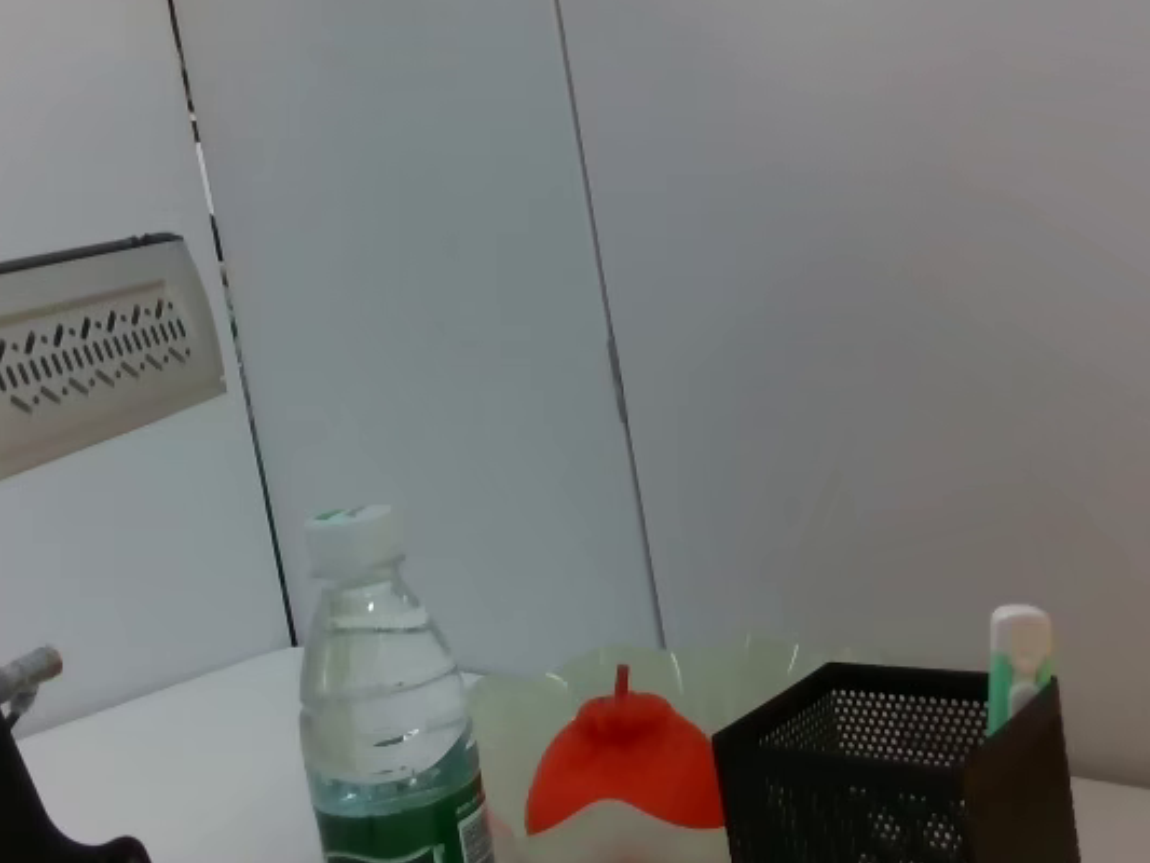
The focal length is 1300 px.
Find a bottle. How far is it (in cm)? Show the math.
Position in the image: (389, 749)
Edge pixels: (302, 737), (465, 708)
Apparent size = sqrt((465 - 302)**2 + (737 - 708)**2) = 166 px
Real size ~ 5.7 cm
Distance = focal length * real size / apparent size = 1300 * 5.7 / 166 = 44.6 cm
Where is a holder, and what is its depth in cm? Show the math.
Position in the image: (874, 805)
Edge pixels: (723, 793), (1071, 793)
Apparent size = 1071 - 723 = 348 px
Real size ~ 9.6 cm
Distance = focal length * real size / apparent size = 1300 * 9.6 / 348 = 35.9 cm
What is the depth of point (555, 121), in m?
0.71
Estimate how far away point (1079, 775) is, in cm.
55.9
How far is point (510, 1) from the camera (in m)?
0.72
